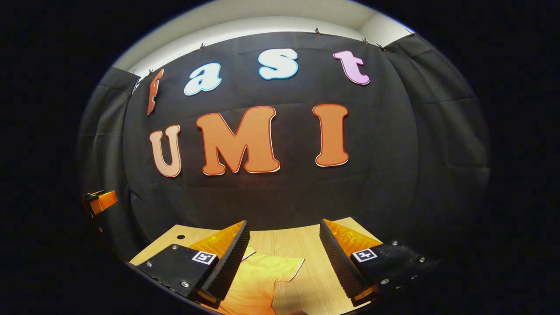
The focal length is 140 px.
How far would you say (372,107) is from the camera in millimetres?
531

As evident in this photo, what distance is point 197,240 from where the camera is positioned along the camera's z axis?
51.9 centimetres

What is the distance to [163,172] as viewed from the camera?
22.55 inches

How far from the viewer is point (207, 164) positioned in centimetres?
57.4

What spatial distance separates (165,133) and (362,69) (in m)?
1.10

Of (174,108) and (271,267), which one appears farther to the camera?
(174,108)

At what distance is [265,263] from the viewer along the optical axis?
1.281ft

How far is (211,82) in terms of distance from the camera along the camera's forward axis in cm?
49.6

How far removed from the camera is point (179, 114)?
0.52 meters

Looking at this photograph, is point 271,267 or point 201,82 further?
point 201,82

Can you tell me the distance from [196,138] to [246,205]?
43.2 cm

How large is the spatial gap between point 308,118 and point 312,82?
19.4 cm

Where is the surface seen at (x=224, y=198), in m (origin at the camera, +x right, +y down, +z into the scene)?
(-0.275, 0.207, 0.616)

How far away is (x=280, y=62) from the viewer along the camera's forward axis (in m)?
0.48

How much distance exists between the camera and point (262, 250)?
0.48 metres

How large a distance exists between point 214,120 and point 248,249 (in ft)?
2.13

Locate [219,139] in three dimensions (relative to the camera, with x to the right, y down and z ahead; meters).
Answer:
(-0.263, -0.106, 0.550)

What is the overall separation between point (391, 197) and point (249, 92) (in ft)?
3.35

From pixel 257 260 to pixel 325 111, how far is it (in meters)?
0.74

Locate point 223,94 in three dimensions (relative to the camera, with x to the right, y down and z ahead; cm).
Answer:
(-25.3, -33.3, 51.1)

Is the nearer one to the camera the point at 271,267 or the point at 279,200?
the point at 271,267
